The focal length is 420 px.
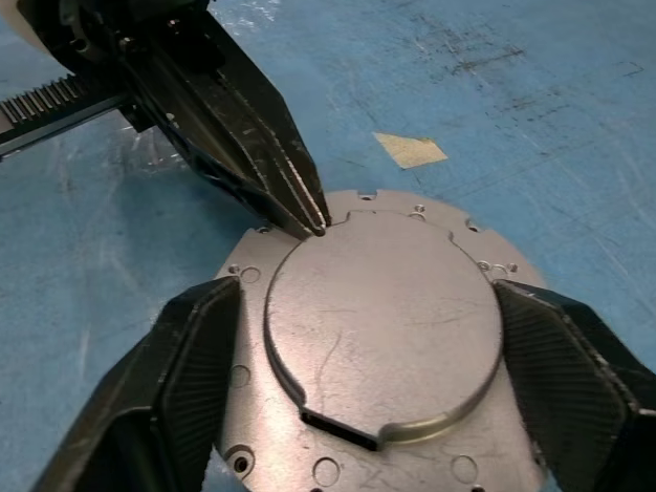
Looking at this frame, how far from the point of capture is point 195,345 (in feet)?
0.236

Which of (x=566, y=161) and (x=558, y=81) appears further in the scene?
(x=558, y=81)

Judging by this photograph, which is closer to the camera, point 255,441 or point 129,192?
point 255,441

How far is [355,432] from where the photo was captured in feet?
0.257

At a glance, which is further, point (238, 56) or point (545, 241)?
point (545, 241)

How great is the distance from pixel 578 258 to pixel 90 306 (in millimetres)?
184

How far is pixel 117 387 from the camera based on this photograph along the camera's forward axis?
0.061 meters

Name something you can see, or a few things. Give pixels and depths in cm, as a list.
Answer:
- lid (384, 321): 9.2 cm

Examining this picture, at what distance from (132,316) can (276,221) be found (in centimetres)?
6.7

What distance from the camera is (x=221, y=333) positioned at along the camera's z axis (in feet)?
0.284

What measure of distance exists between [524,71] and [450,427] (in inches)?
9.19

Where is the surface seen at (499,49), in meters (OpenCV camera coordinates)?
(0.107, -0.122, 0.261)

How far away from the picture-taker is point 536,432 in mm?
80

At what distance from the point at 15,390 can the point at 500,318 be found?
142 millimetres

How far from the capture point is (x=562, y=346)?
74mm

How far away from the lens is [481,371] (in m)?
0.086

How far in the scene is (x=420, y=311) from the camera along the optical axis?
0.094 meters

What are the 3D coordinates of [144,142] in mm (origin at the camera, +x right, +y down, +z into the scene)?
(-88, -50, 197)
